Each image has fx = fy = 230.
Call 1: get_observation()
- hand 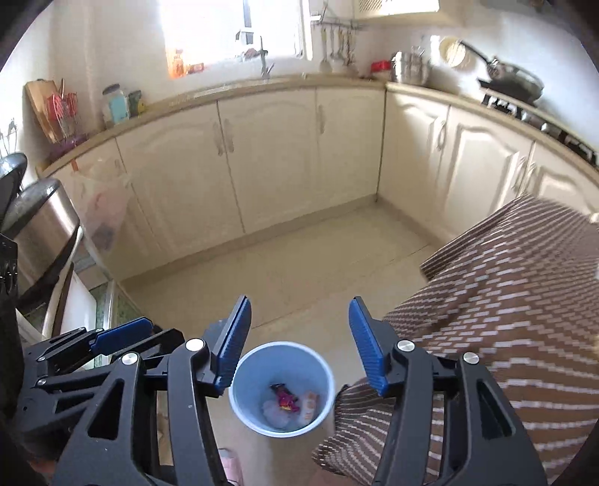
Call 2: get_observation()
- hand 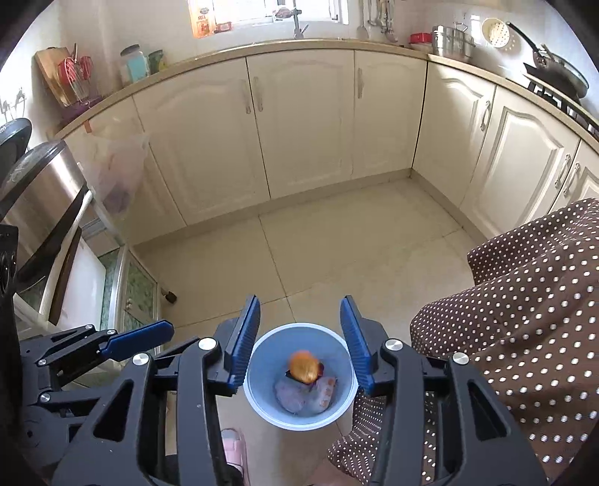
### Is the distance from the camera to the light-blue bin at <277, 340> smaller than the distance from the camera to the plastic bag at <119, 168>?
yes

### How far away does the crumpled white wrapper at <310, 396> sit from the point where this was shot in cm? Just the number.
56

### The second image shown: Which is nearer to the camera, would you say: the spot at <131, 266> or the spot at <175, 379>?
spot at <175, 379>

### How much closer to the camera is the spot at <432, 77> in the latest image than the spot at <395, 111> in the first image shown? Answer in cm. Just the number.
24

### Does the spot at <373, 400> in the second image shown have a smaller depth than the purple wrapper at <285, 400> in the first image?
yes

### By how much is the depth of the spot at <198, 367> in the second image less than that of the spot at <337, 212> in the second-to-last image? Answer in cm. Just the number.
129

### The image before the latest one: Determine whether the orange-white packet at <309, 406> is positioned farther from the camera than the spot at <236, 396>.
yes

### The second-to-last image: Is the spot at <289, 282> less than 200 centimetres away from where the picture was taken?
yes

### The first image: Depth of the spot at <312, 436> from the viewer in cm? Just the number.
53

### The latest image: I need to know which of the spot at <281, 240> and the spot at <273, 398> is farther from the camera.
spot at <281, 240>

